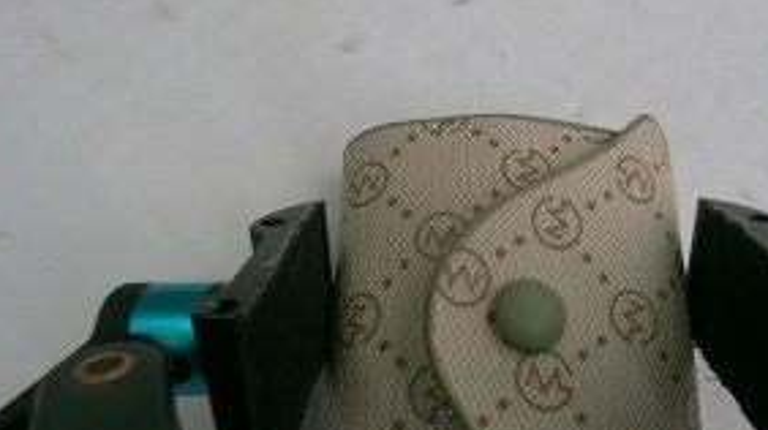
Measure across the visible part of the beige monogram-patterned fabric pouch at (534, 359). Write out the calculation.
Real span ≈ 5.4 cm
Endpoints: (336, 359), (690, 359)
Span in the image = 690 − 336 = 354 px
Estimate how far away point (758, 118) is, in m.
0.148
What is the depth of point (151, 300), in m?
0.079
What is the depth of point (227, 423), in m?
0.071
